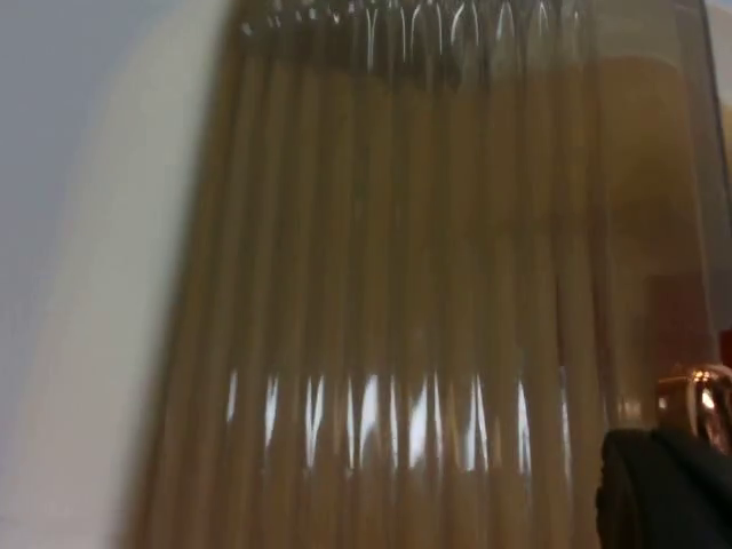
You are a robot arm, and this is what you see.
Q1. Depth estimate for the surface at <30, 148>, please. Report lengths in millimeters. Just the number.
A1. 407

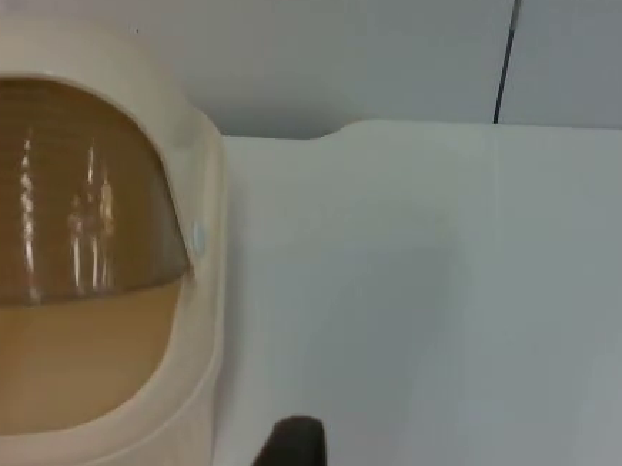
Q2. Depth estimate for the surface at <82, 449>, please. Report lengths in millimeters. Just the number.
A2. 396

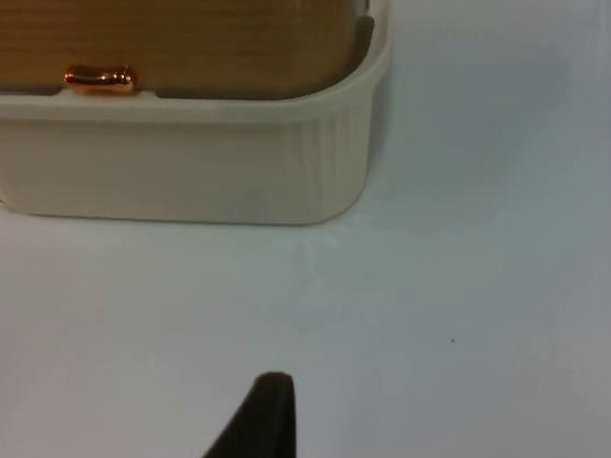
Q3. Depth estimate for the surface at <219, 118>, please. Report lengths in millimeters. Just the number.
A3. 417

